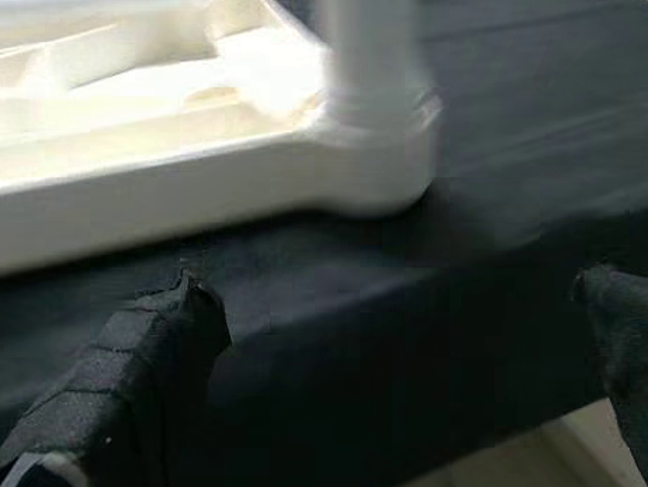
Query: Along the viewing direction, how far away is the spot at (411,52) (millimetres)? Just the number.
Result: 225
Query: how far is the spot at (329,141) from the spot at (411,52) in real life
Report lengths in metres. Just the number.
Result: 0.048
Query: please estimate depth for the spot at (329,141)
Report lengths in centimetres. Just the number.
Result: 22.6
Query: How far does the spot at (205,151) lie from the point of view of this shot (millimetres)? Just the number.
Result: 216
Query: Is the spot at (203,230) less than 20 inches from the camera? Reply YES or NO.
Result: YES
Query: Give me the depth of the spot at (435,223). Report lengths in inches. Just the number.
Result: 8.6
